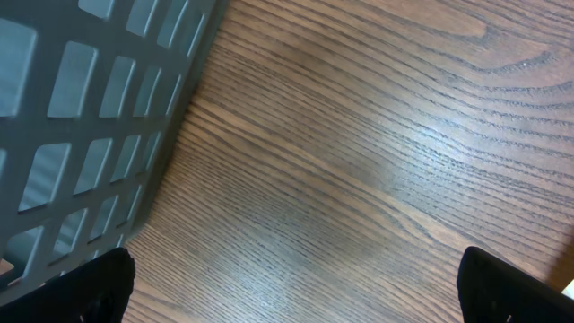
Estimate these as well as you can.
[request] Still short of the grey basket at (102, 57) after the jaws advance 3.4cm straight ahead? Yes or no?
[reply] yes
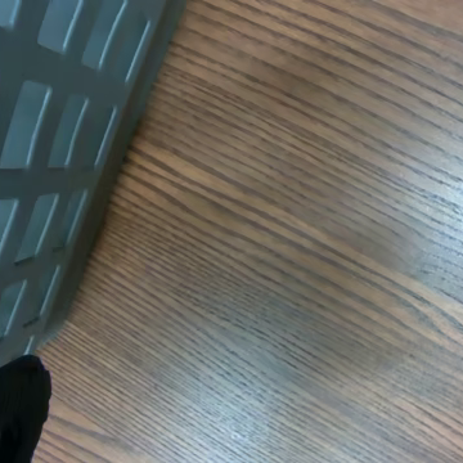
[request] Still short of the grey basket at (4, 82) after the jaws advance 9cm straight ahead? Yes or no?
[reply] no
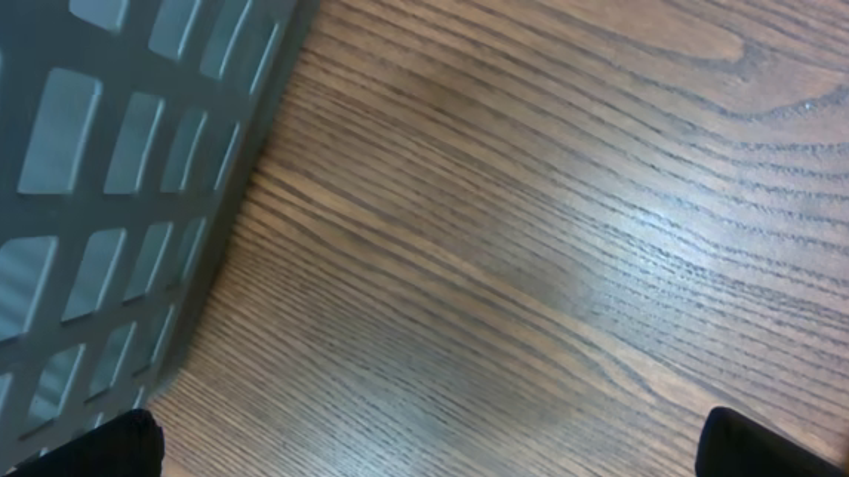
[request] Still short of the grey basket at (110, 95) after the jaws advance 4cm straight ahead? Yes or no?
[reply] yes
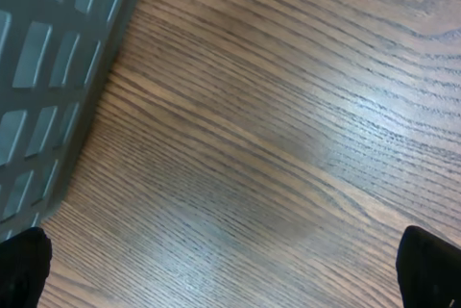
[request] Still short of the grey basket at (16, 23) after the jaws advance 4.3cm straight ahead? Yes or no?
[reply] yes
